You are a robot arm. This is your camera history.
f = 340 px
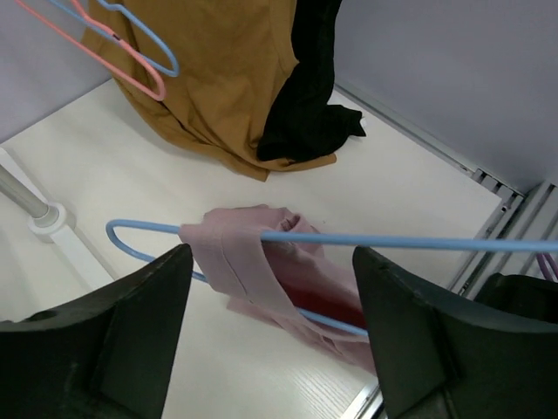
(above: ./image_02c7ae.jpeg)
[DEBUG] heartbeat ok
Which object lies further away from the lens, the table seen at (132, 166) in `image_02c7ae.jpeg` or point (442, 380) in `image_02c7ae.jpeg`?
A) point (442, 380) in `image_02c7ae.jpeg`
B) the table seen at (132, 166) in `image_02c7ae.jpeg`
B

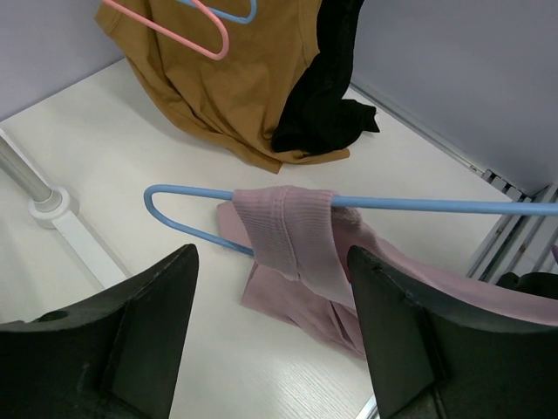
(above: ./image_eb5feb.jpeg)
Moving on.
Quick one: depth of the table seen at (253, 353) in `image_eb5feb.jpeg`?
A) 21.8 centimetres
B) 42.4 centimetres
B

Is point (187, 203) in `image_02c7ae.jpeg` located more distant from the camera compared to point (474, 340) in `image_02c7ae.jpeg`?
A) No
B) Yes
B

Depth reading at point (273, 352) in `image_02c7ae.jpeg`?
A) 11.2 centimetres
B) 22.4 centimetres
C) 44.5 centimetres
C

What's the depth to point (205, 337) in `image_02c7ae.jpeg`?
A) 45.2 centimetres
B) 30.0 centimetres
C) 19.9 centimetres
A

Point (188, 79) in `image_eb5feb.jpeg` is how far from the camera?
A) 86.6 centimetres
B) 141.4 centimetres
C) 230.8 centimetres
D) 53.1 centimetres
D

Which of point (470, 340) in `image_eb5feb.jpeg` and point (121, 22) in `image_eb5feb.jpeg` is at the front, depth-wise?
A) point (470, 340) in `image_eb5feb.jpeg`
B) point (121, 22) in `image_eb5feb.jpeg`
A

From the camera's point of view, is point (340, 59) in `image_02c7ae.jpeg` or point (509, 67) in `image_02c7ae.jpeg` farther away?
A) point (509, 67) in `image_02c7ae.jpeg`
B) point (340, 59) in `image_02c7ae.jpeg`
B

